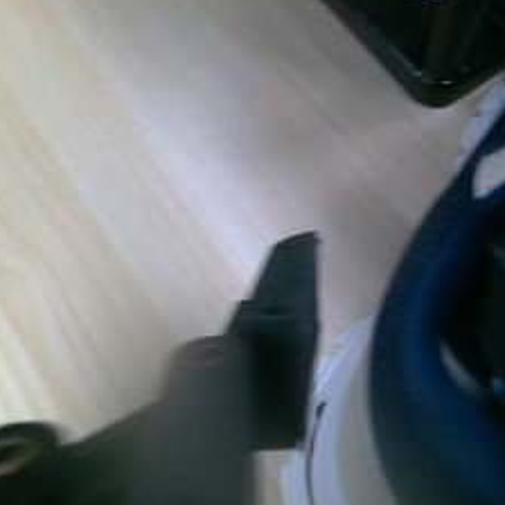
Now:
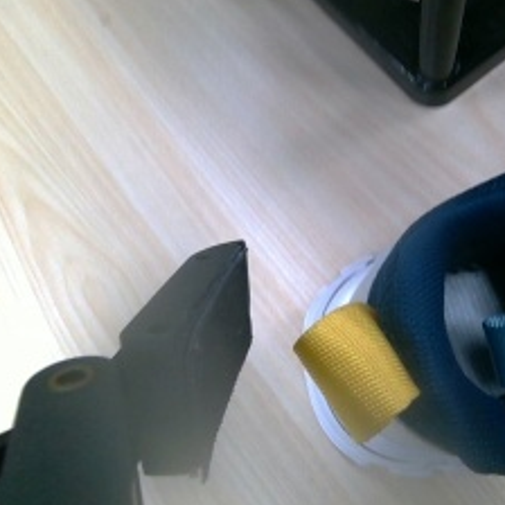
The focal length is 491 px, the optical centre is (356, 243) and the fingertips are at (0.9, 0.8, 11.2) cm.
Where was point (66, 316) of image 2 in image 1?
out of view
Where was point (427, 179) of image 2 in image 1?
[425, 182]
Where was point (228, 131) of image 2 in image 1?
[199, 110]
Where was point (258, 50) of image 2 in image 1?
[241, 28]
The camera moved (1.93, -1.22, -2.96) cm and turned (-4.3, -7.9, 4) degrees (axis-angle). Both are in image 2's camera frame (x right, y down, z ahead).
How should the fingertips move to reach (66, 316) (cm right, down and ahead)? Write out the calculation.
Same point in image 1: out of view, so can't triangulate
Depth ≈ 20.7 cm
Right of the camera = (x − centre x) × depth ÷ focal length = (66 − 356) × 20.7 ÷ 491 = -12.2 cm
Down from the camera = (y − centre y) × depth ÷ focal length = (316 − 243) × 20.7 ÷ 491 = 3.1 cm
Offset = (right, down, depth) − fingertips = (-12.2, 3.1, 20.7) − (0.9, 0.8, 11.2) = (-13.1, 2.3, 9.5) cm
Between the fingers? no
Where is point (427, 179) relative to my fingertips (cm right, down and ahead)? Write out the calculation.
Same point in image 1: (425, 182)
Lens distortion: small
With the camera's turn undone = (425, 182) rotated by (4.3, 7.9, -4) degrees = (491, 134)
Shift in x = 491 − 427 = 64 px
Pixels from centre = 491 − 356 = 135 px
Depth = (focal length × move right − pixels from centre × move ahead) ÷ shift = (491 × 1.93 − 135 × (-2.96)) ÷ 64 = (947.63 − (-399.6)) ÷ 64 = 1347.23 ÷ 64 = 21.1 cm
Right of the camera = (x − centre x) × depth ÷ focal length = (427 − 356) × 21.1 ÷ 491 = 3.1 cm
Down from the camera = (y − centre y) × depth ÷ focal length = (179 − 243) × 21.1 ÷ 491 = -2.8 cm
Offset = (right, down, depth) − fingertips = (3.1, -2.8, 21.1) − (0.9, 0.8, 11.2) = (2.2, -3.6, 9.9) cm
Between the fingers? no
